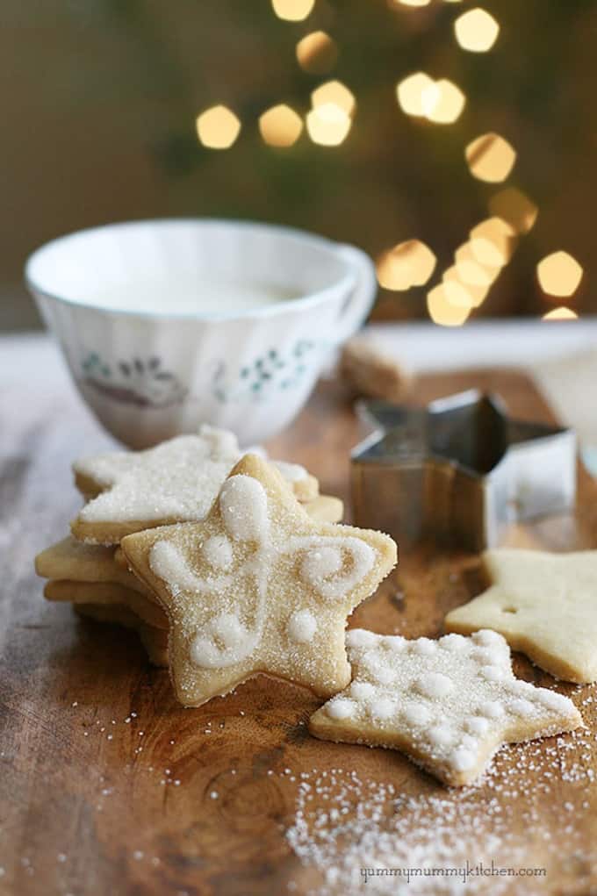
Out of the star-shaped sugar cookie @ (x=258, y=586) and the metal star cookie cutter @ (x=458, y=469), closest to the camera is the star-shaped sugar cookie.
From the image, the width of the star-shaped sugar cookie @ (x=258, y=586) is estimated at 6cm.
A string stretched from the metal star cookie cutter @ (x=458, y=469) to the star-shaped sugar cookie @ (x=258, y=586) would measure 9cm.
